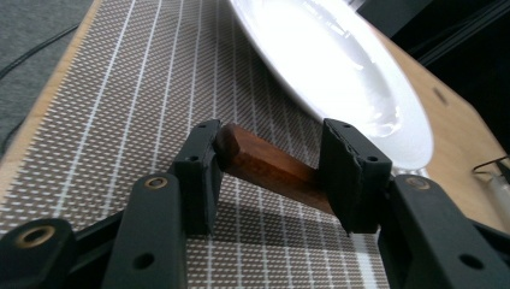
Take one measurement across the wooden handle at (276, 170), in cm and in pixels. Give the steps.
Physical size ~ 1.4 cm
Opposite edges: (267, 188), (285, 153)
Apparent size = sqrt((285 - 267)**2 + (188 - 153)**2) = 39 px
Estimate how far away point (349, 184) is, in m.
0.08
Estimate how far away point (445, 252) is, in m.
0.05
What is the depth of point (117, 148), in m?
0.10
